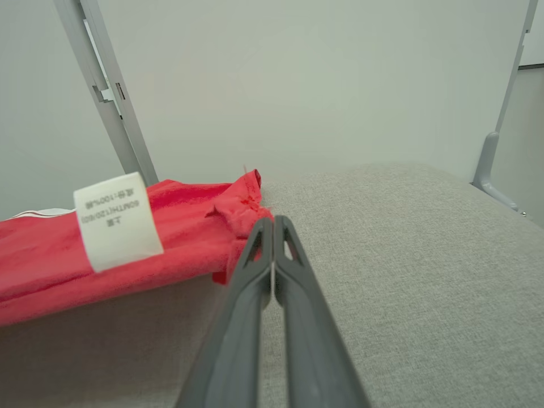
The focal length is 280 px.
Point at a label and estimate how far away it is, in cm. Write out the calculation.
Position in the image: (115, 220)
Edge pixels: (104, 181), (128, 263)
Size in the image = sqrt((128 - 104)**2 + (263 - 181)**2) = 85 px
Actual size ~ 3.2 cm
Distance from the camera = focal length * actual size / size in the image = 280 * 3.2 / 85 = 10.5 cm
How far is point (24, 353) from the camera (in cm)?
20.3
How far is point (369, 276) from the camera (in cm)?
23.3
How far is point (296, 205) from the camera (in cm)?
34.3
